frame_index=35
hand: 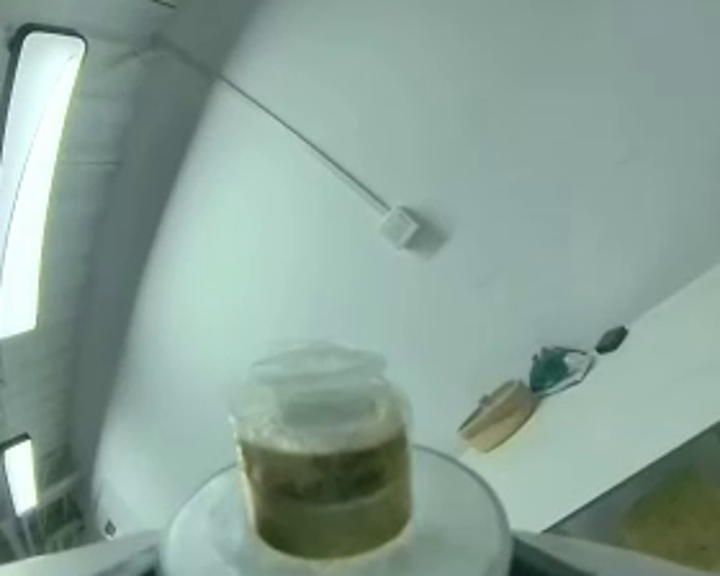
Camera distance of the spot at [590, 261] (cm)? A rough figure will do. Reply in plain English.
The spot at [590, 261] sits about 87 cm away.
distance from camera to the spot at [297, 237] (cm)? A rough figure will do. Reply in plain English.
I'd estimate 125 cm.
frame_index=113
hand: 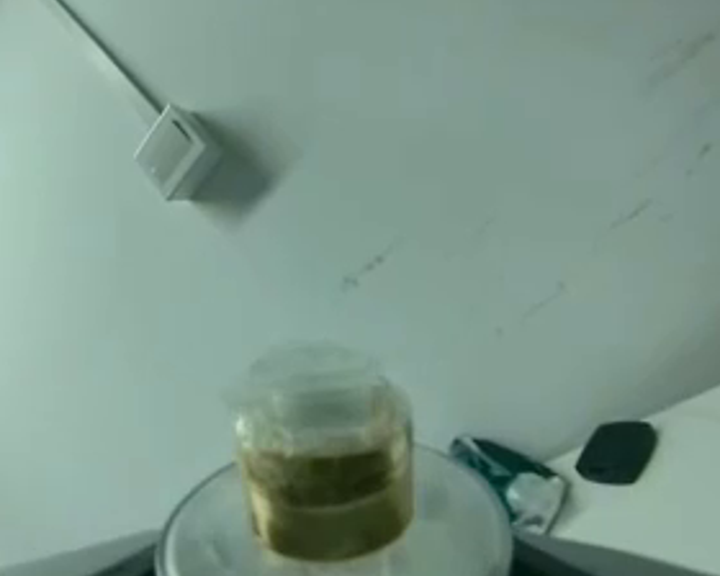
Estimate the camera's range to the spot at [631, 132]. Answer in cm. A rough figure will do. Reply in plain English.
Close to 34 cm.
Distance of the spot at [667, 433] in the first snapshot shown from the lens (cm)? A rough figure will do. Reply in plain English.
That's 42 cm.
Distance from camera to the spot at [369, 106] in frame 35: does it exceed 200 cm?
no
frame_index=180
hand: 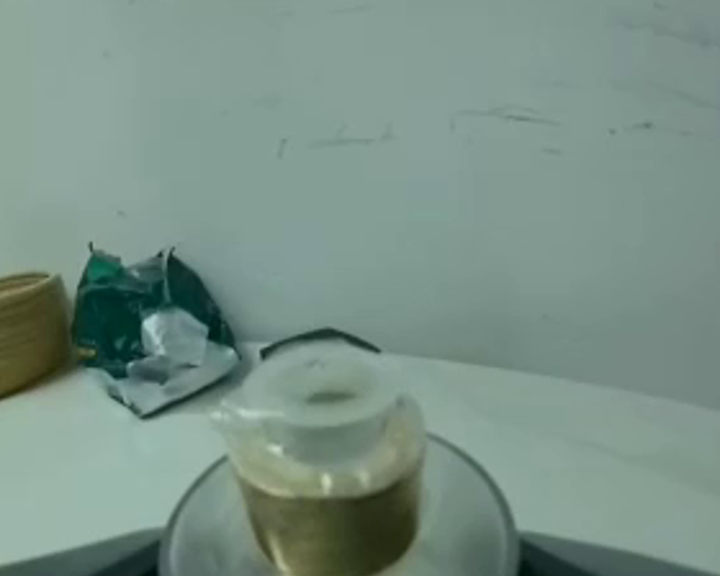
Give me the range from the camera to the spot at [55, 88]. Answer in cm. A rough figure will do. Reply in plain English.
Estimated at 29 cm.
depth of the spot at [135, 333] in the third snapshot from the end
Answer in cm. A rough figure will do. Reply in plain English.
About 182 cm.
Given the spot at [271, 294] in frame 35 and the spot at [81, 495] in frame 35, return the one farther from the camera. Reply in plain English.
The spot at [81, 495] in frame 35, by depth.
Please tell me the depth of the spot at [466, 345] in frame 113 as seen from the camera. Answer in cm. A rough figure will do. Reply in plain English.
Close to 42 cm.
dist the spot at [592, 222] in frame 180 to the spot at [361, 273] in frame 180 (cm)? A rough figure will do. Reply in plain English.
Best guess: 19 cm.
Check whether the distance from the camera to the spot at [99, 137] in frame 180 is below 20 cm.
no
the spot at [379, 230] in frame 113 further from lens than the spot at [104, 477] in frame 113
no
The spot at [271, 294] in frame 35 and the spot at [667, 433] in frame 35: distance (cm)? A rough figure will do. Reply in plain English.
Best guess: 118 cm.
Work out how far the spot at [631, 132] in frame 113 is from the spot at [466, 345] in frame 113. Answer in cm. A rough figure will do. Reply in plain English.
About 28 cm.
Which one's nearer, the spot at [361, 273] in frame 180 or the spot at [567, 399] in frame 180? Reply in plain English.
The nearer one is the spot at [567, 399] in frame 180.
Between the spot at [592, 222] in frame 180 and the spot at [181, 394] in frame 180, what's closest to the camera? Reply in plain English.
The spot at [181, 394] in frame 180 is nearer the lens.
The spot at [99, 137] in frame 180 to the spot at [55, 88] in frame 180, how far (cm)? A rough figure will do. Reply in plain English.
Close to 7 cm.
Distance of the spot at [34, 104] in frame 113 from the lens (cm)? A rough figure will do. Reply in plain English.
About 55 cm.
